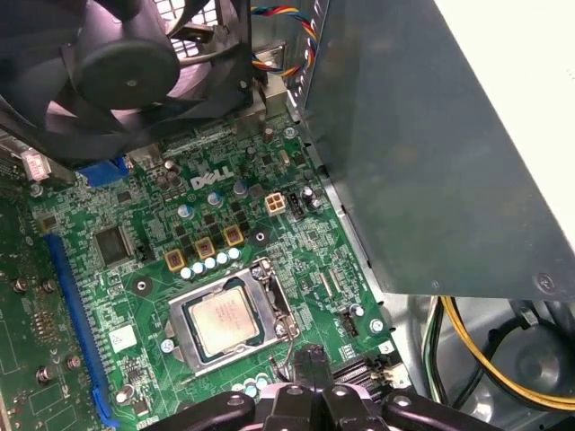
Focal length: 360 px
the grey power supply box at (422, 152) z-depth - 4.9 inches
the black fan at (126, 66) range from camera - 4.8 inches
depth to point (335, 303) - 8.4 inches
